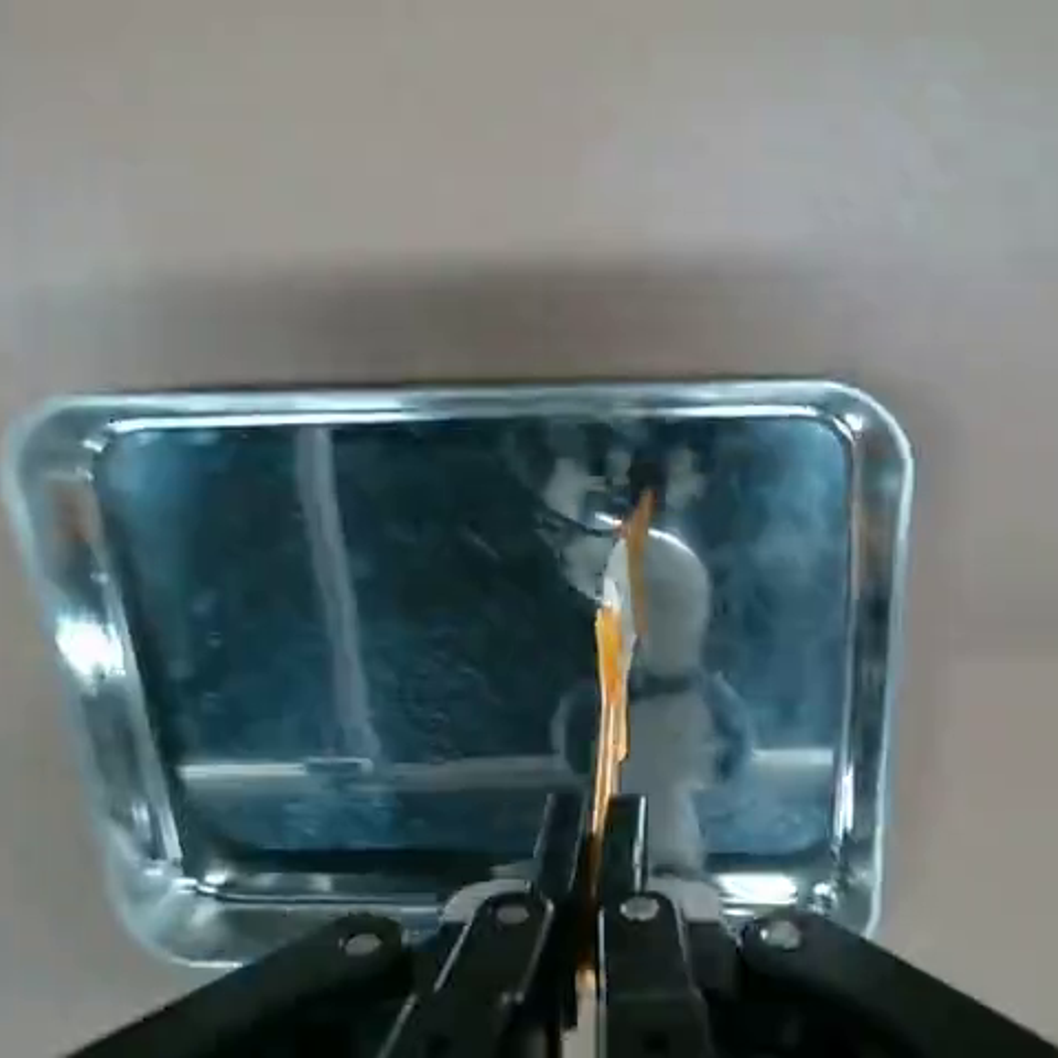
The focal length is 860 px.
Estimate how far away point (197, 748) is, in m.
0.30
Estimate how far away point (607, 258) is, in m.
0.25
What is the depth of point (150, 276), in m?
0.25
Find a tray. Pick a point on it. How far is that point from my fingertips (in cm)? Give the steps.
Where the fingertips would meet: pixel (604, 831), depth ≈ 15.6 cm
Tray: pixel (318, 600), depth ≈ 28.2 cm
Forward = object depth - fingertip depth = 28.2 - 15.6 = 12.6 cm
Right of the fingertips ≈ -10.2 cm
Down from the fingertips ≈ -3.2 cm
Straight-line distance = sqrt(forward^2 + right^2 + down^2) = sqrt(12.6^2 + (-10.2)^2 + (-3.2)^2) = 16.5 cm
